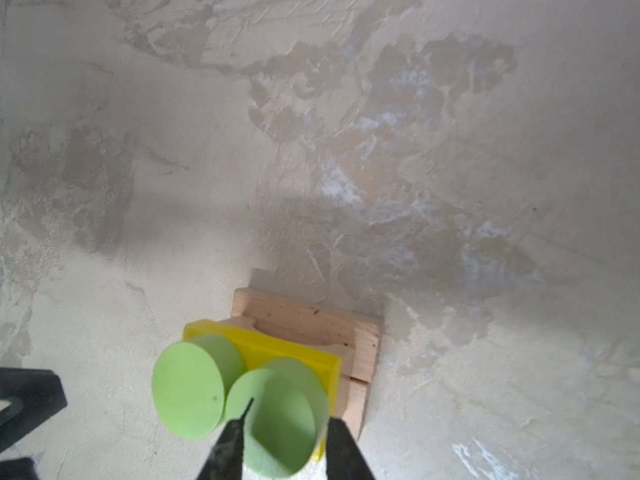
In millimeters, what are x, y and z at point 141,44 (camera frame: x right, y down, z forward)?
(-120, -122, 219)

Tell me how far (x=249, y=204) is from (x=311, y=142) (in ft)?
0.151

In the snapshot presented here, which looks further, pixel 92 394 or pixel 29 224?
pixel 29 224

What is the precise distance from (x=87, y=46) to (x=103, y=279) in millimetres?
160

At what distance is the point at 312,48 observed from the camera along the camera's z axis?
0.183 m

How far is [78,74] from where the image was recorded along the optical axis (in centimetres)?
23.5

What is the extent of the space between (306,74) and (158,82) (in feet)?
0.336

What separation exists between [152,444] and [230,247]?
128 mm

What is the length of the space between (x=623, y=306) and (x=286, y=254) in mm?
140

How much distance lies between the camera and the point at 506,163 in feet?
0.505

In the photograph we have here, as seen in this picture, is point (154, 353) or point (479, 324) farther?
point (154, 353)

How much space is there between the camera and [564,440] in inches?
5.59

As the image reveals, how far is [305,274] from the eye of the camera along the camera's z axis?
0.176 meters

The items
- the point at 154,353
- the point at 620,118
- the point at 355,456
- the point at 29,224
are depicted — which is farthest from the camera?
the point at 29,224

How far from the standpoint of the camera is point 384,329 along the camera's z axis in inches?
6.43

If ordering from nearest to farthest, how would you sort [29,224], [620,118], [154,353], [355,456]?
[355,456] < [620,118] < [154,353] < [29,224]

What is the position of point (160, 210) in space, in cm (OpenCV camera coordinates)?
(-10.2, -1.7, 20.6)

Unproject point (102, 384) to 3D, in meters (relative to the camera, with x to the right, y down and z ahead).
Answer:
(-0.148, 0.092, 0.212)

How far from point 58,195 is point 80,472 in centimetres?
18.6

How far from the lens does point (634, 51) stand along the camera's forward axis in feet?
0.475

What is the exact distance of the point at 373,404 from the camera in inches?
6.40

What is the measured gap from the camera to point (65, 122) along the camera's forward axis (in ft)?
0.777

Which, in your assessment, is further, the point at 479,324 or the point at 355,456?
the point at 479,324
